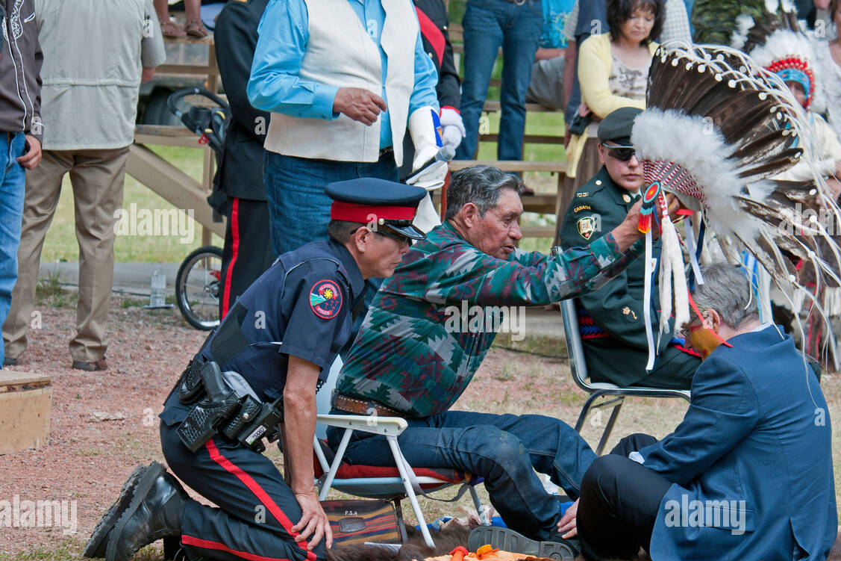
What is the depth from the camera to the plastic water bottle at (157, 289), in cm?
1850.0
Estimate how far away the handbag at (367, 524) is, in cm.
861.7
